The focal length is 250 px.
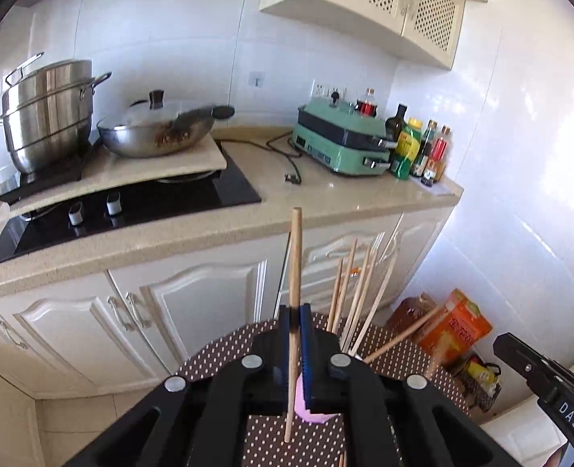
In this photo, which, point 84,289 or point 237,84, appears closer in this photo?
point 84,289

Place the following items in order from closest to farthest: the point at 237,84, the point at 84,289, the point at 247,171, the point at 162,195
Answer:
the point at 84,289 < the point at 162,195 < the point at 247,171 < the point at 237,84

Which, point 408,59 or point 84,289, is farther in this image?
point 408,59

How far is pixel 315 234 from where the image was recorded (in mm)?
590

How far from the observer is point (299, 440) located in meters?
0.253

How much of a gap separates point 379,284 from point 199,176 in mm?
828

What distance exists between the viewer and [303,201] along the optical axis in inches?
22.84

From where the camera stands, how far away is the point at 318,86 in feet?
3.001

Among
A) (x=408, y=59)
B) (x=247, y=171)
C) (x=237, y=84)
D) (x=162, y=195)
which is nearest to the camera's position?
(x=162, y=195)

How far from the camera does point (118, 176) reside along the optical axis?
0.415m

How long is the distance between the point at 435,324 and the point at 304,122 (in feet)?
3.398

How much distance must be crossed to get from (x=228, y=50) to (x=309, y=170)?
1.775 feet

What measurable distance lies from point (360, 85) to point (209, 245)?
1.027 m

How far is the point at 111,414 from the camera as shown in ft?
2.023

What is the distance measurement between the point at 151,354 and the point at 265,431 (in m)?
0.529

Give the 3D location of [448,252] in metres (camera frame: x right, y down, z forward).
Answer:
(0.739, 0.075, 0.950)

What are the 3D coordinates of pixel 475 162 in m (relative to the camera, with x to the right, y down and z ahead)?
(0.767, -0.307, 0.758)

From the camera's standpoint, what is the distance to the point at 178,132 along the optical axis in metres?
0.436

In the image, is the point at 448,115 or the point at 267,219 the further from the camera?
the point at 448,115

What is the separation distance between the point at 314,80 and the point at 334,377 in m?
1.077

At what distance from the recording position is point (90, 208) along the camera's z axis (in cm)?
42.7

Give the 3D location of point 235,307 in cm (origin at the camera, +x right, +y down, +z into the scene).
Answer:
(-14.1, 19.9, 63.5)

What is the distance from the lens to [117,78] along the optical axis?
555mm
